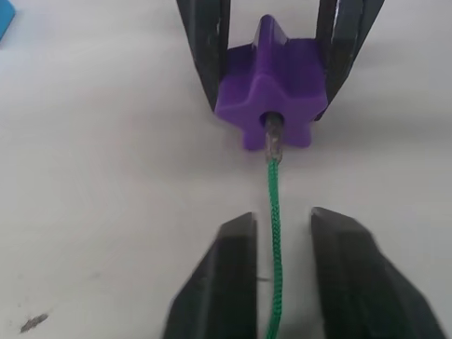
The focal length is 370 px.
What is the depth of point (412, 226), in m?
0.11
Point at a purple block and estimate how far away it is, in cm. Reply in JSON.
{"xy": [275, 75], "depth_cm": 10.2}
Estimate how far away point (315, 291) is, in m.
0.10
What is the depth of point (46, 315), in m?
0.10
